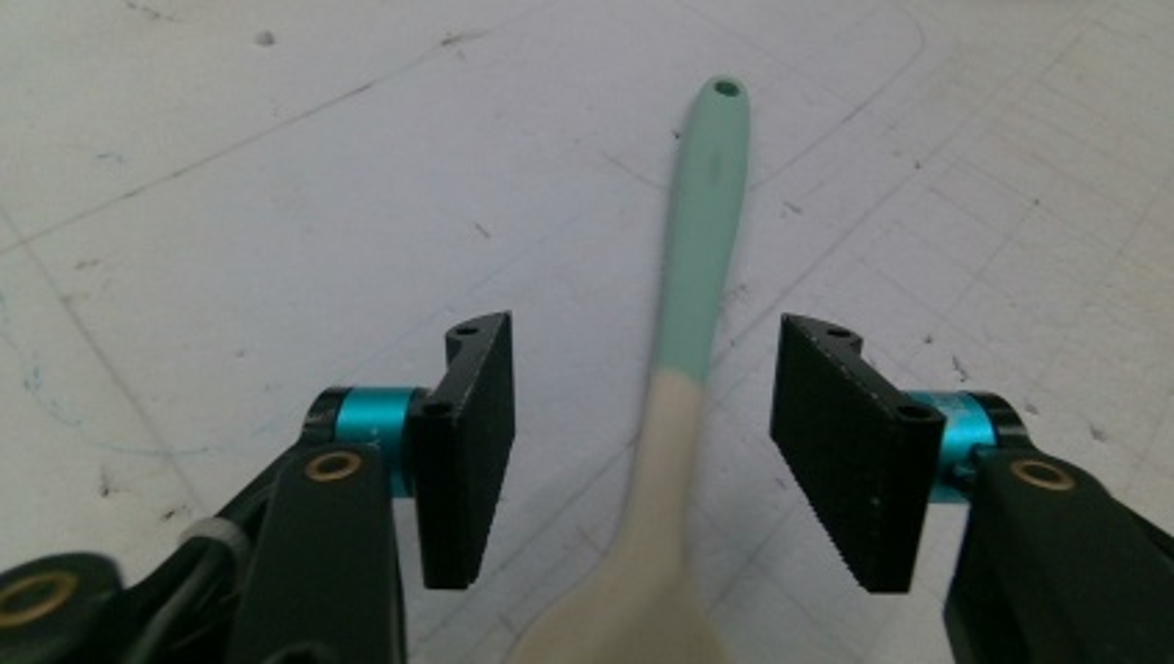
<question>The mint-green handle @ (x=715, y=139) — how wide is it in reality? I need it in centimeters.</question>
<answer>1.8</answer>
